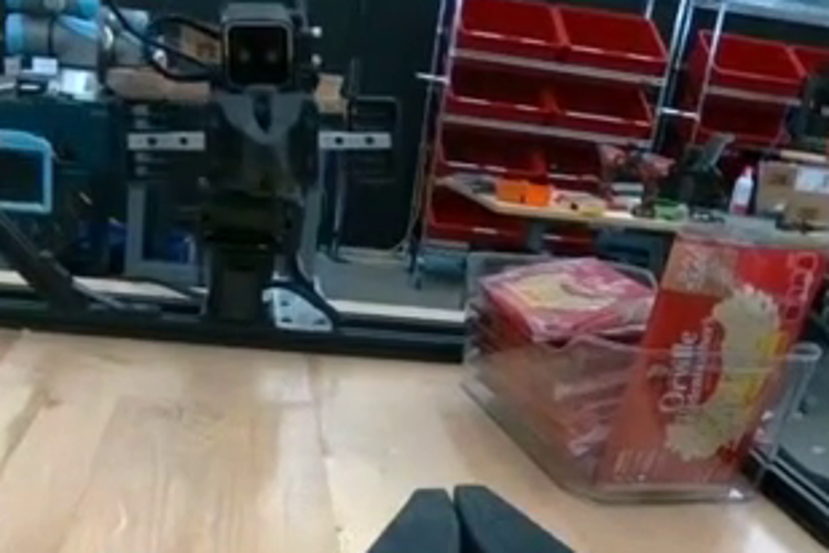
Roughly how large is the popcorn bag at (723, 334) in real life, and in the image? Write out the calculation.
True size ≈ 15.3 cm
Edge pixels: (672, 485), (754, 244)
Apparent size = √((754 − 672)² + (485 − 244)²) = 255 px
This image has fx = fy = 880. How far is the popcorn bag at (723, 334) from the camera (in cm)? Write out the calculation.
Distance from the camera = focal length × true size / apparent size = 880 × 15.3 / 255 = 52.8 cm
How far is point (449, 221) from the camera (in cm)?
388.1
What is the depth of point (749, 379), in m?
0.523
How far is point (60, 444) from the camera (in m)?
0.533
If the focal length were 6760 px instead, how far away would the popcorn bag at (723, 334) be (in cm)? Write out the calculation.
Distance from the camera = focal length × true size / apparent size = 6760 × 15.3 / 255 = 405.6 cm
